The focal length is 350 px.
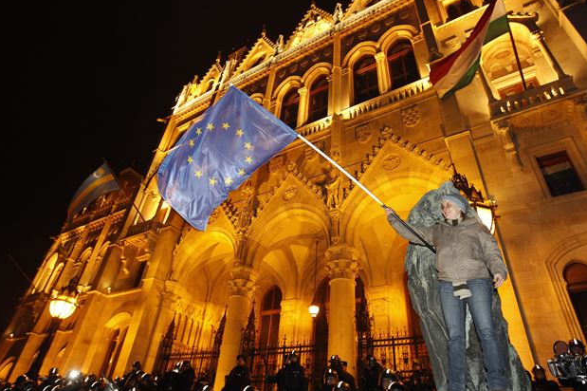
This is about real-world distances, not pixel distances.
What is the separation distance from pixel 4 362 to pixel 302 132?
2072 centimetres

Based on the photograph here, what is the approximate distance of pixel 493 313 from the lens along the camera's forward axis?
3.03m

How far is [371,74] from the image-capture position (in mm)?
15251

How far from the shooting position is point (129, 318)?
14978mm

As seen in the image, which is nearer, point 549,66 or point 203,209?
point 203,209

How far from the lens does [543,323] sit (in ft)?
21.7

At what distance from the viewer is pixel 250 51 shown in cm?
2187

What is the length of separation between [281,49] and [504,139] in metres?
14.3

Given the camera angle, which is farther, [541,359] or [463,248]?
[541,359]

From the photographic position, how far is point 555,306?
6.72 m

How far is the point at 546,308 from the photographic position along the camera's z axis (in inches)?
265

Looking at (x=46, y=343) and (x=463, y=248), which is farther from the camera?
(x=46, y=343)

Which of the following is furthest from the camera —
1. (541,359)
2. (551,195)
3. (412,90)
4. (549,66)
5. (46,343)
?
(46,343)

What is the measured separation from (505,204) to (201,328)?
1262cm

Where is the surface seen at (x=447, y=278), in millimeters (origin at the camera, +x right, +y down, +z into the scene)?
(1374, 742, 3126)

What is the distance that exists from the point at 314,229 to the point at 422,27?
8.76 meters

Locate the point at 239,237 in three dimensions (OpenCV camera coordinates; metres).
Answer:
(-1.92, 1.49, 12.36)

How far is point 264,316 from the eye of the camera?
50.8 feet

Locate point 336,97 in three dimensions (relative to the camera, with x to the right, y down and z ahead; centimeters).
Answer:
(178, -410, 1452)

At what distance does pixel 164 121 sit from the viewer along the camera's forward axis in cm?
2140

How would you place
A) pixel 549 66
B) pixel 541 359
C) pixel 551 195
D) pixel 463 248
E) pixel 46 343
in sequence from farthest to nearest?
pixel 46 343, pixel 549 66, pixel 551 195, pixel 541 359, pixel 463 248

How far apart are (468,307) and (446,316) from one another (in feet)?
0.68

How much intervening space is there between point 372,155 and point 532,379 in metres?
6.99
